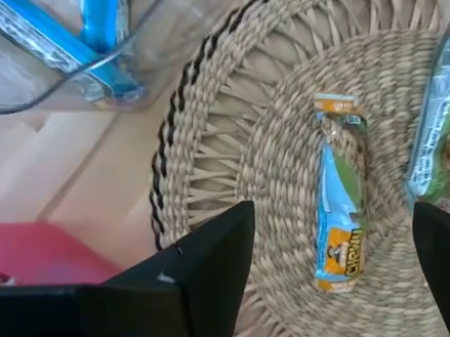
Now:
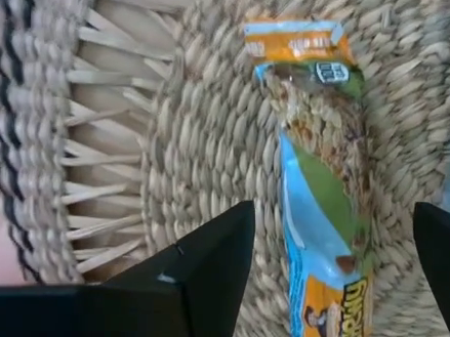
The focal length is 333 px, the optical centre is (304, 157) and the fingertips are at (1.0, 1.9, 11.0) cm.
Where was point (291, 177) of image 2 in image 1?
[329, 169]
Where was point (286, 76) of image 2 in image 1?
[332, 118]
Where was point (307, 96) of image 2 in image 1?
[341, 128]
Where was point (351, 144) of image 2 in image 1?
[360, 155]
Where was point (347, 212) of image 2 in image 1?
[356, 189]
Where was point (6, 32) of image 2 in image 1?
[181, 84]
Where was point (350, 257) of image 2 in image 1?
[356, 213]
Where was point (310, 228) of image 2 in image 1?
[335, 199]
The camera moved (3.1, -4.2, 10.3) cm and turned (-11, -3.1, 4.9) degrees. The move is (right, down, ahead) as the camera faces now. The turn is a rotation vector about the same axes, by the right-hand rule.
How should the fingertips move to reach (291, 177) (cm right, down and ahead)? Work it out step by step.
Same point in image 1: (329, 169)
Lens distortion: small
With the camera's turn undone = (329, 169) rotated by (11, 3.1, -4.9) degrees = (346, 102)
Parallax in y = 102 - 177 = -75 px
Pixels from centre = 102 - 157 = -55 px
Depth = (focal length * move down - pixels from centre * move ahead) / parallax = (333 * (-4.2) - (-55) * 10.3) / (-75) = (-1398.6 - (-566.5)) / (-75) = -832.1 / (-75) = 11.1 cm
Right of the camera = (x - centre x) * depth / focal length = (291 - 304) * 11.1 / 333 = -0.4 cm
Down from the camera = (y - centre y) * depth / focal length = (177 - 157) * 11.1 / 333 = 0.7 cm
Offset = (right, down, depth) - fingertips = (-0.4, 0.7, 11.1) - (1.0, 1.9, 11.0) = (-1.4, -1.2, 0.1) cm
Between the fingers? maybe
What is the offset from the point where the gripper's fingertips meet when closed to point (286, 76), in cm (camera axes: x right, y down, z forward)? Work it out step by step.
Same point in image 1: (332, 118)
Lens distortion: small
With the camera's turn undone = (332, 118) rotated by (11, 3.1, -4.9) degrees = (345, 47)
Parallax in x = 345 - 286 = 59 px
Pixels from centre = 345 - 304 = 41 px
Depth = (focal length * move right - pixels from centre * move ahead) / parallax = (333 * 3.1 - 41 * 10.3) / 59 = (1032.3 - 422.3) / 59 = 610 / 59 = 10.3 cm
Right of the camera = (x - centre x) * depth / focal length = (286 - 304) * 10.3 / 333 = -0.6 cm
Down from the camera = (y - centre y) * depth / focal length = (76 - 157) * 10.3 / 333 = -2.5 cm
Offset = (right, down, depth) - fingertips = (-0.6, -2.5, 10.3) - (1.0, 1.9, 11.0) = (-1.6, -4.4, -0.7) cm
Between the fingers? no
